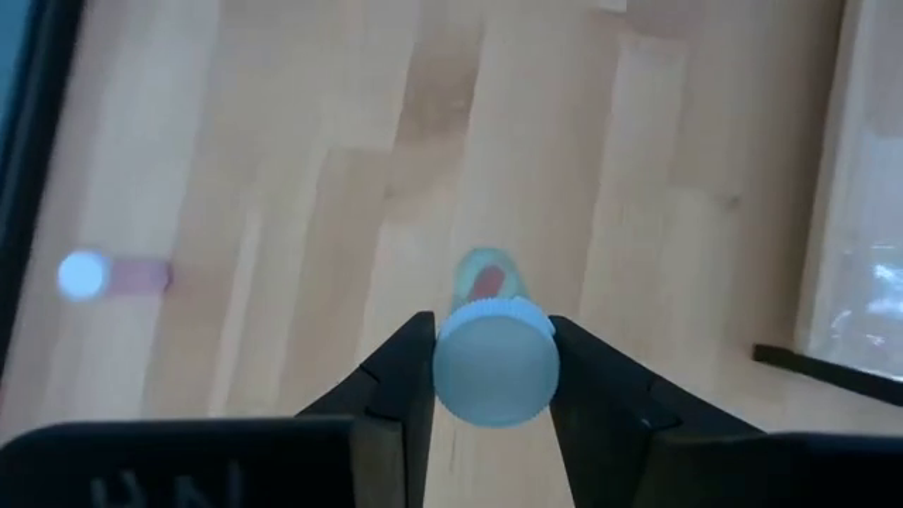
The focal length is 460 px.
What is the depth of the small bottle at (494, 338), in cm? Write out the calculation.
Actual span ≈ 2.3 cm
Edge pixels: (440, 326), (556, 352)
Apparent span = √((556 - 440)² + (352 - 326)²) = 119 px
Distance from the camera = focal length · actual span / apparent span = 460 · 2.3 / 119 = 8.9 cm
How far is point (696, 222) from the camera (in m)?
0.303
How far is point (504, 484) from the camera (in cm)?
29.7
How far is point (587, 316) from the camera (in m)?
0.302
